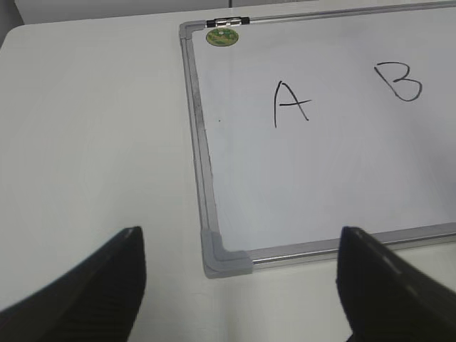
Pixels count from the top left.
> side-to-side offset of the grey corner cap near (222, 263) from fingertips
(in cm) Use a full sentence.
The lateral shift required before the jaws line up with the grey corner cap near (222, 263) is 1 cm left.
> Teleop check — nudging the hand 9 cm forward, would it still be short of the grey corner cap near (222, 263)? True or false?
true
> In the wrist camera's image, what's the vertical gap between the grey corner cap near (222, 263) and the gripper's pointing direction (cm)? Use a full sentence.
In the wrist camera image, the vertical offset of the grey corner cap near (222, 263) from the gripper's pointing line is 15 cm down.
